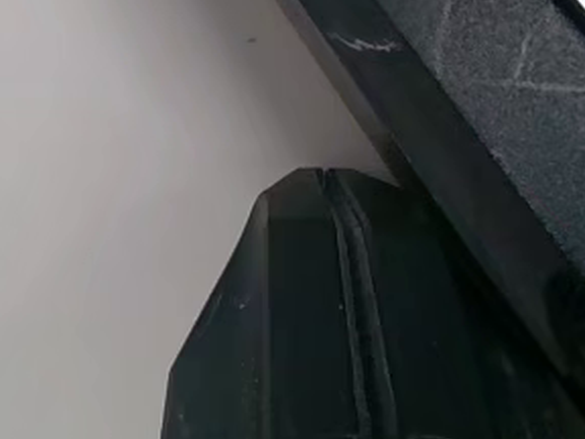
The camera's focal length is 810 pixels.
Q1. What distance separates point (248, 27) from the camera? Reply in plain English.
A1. The camera depth at point (248, 27) is 10 centimetres.

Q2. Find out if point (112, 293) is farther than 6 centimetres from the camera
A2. Yes

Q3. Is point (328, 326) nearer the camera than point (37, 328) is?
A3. Yes

